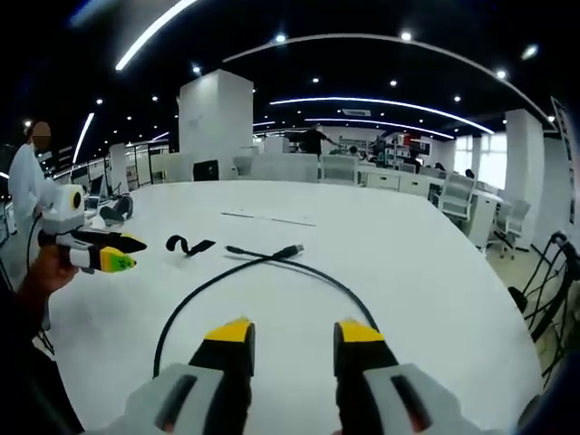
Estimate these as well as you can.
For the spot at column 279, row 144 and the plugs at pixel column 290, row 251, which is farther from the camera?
spot at column 279, row 144

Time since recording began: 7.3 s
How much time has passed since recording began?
7.3 s have passed since recording began.

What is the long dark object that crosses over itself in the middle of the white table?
A black cable

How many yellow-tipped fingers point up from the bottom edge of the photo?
Two

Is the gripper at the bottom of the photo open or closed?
The gripper is open.

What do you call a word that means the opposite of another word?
An antonym

